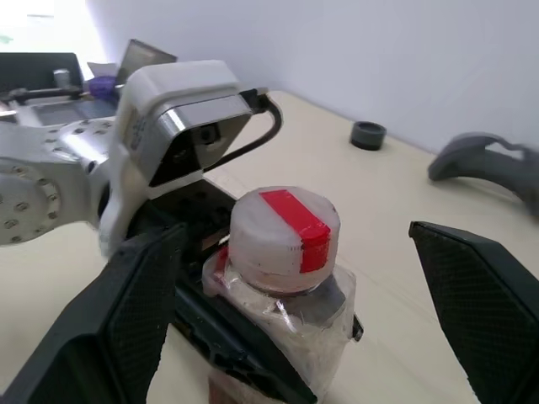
how far is the glossy red label strip at (313, 231) from the white cap at (285, 227) in real life
(Unit: centimetres) No need to be exact.
=> 1 centimetre.
Not the length, the width: how wide is the white cap?
1. 4 centimetres 2. 1 centimetre 3. 2 centimetres 4. 8 centimetres
=> 1.
How far from the camera would you say the white cap is?
1. 6 centimetres 2. 10 centimetres
=> 2.
Looking at this photo, what's the depth of the bottle?
1. 7 centimetres 2. 15 centimetres 3. 10 centimetres
=> 3.
